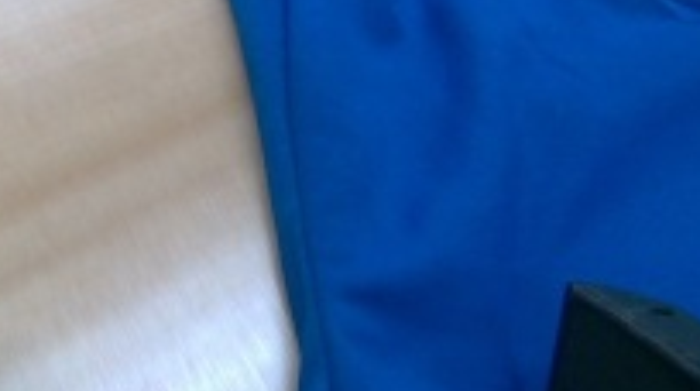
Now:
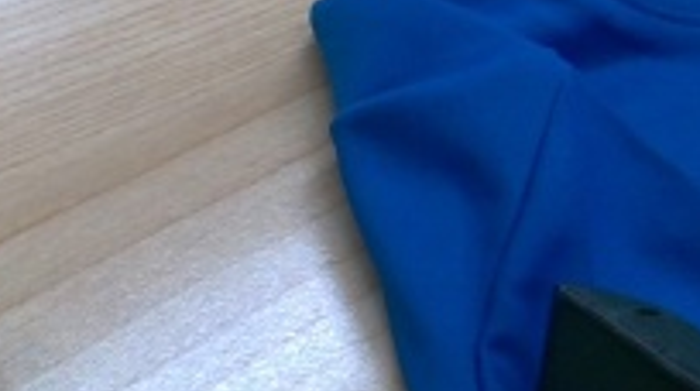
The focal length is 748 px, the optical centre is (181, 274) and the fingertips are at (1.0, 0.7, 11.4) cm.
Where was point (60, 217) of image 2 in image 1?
[56, 200]
